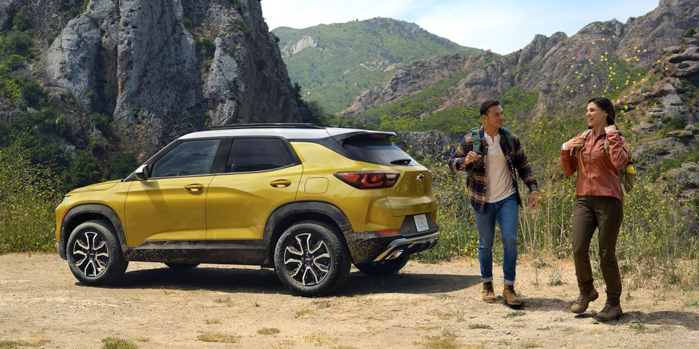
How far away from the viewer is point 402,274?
8.24 metres

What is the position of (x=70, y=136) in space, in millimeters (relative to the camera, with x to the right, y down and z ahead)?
(-31543, -4274, 70625)

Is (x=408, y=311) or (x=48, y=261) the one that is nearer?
(x=408, y=311)

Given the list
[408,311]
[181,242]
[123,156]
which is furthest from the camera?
[123,156]

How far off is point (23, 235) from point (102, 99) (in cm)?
7232

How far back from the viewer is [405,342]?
488 centimetres

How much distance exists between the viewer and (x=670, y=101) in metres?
63.5

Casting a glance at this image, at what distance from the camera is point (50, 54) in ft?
257

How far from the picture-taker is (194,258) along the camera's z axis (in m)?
7.07

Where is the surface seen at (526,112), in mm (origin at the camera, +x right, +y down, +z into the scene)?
(3628, -1270, 12773)

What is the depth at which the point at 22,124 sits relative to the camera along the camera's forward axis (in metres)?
65.7

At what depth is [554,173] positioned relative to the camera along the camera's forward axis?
32.1ft

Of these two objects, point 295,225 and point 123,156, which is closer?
point 295,225

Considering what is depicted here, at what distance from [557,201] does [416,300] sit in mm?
4174

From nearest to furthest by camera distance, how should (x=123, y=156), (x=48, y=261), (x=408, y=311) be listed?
(x=408, y=311)
(x=48, y=261)
(x=123, y=156)

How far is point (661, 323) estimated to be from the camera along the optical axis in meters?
5.10

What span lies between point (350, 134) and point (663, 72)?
7752cm

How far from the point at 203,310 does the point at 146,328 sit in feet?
3.06

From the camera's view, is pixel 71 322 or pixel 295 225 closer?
pixel 71 322

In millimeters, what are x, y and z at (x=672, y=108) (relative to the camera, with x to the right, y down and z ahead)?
(30573, -6229, 59000)

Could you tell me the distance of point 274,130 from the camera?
7.09m

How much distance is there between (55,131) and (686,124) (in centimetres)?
6547

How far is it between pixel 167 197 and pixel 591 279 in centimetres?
460
